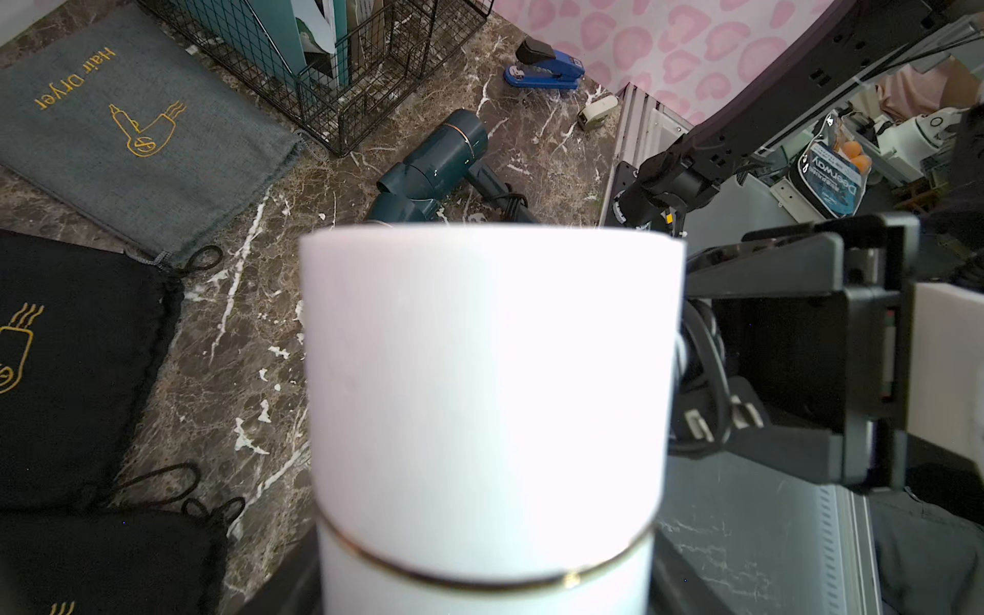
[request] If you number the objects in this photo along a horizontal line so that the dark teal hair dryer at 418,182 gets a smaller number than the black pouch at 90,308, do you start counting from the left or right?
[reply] right
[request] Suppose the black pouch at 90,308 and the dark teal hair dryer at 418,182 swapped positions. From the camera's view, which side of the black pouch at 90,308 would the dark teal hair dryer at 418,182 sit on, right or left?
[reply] left
